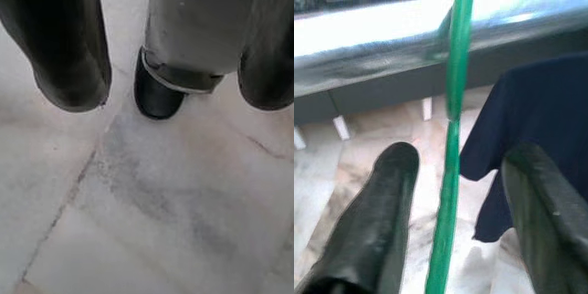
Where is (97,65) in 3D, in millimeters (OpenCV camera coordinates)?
(-10, -17, 89)

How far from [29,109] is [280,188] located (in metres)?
0.346

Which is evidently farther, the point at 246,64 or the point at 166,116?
the point at 166,116

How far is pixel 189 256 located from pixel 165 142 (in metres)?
0.151

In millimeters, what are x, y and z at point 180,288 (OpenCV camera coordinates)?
(43, 176, 555)

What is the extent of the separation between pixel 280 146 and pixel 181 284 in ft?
0.731

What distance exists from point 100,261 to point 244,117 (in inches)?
10.42

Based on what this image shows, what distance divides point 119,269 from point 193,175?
0.151m

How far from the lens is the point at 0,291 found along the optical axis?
54.8 centimetres

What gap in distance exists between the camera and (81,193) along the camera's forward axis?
1.856 feet

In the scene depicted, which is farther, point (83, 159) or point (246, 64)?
point (83, 159)

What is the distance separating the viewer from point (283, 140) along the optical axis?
1.923 ft

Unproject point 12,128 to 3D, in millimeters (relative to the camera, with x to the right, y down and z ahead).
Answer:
(-172, -24, 568)

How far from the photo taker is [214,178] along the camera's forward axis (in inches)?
22.70

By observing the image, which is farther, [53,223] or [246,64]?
[53,223]

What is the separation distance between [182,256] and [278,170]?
171 millimetres

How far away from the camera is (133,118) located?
0.576 m

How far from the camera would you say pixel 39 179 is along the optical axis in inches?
22.24

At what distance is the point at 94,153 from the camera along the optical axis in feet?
1.871

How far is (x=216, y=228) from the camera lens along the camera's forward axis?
57.2cm

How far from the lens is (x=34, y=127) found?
1.867 feet
